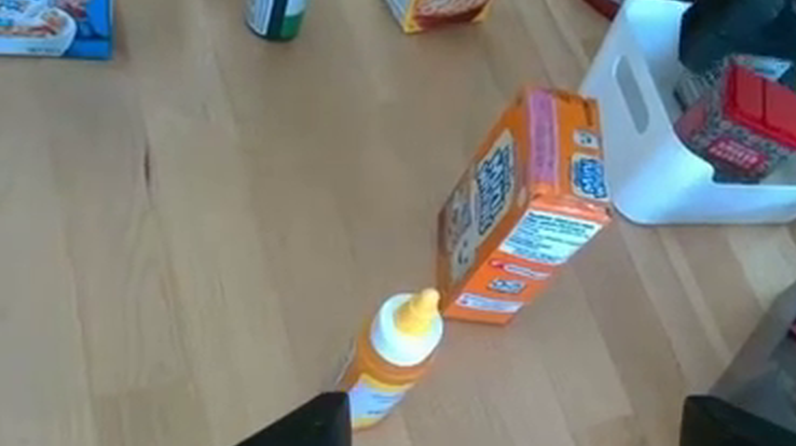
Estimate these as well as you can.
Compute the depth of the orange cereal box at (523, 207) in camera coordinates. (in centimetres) It's about 31.1 cm away.
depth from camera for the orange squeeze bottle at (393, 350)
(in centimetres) The depth is 28.0 cm.
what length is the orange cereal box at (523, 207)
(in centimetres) around 13.7 cm
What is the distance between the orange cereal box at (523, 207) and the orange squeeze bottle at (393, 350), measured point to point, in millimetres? They're about 88 mm apart.
